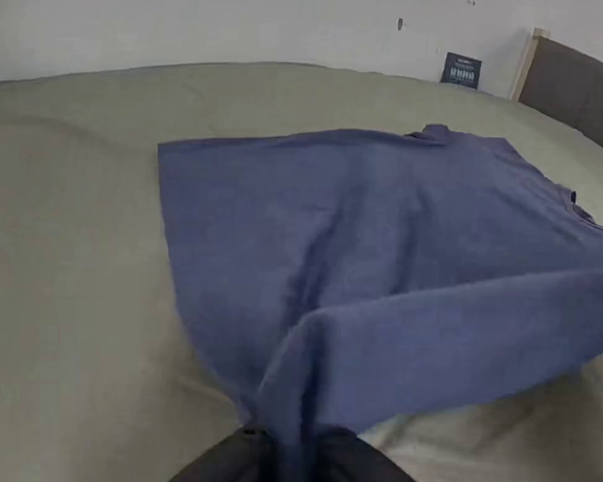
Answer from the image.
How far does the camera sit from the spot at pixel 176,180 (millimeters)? Depth: 370 millimeters.
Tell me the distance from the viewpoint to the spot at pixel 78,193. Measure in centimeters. That's 34.1 centimeters.
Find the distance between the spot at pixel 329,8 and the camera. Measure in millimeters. Its depth is about 950 millimeters.
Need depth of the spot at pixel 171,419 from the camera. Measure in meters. Close to 0.183 meters.
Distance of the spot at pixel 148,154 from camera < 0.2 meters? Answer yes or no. no
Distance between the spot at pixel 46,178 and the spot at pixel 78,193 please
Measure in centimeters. Just about 7.5 centimeters.
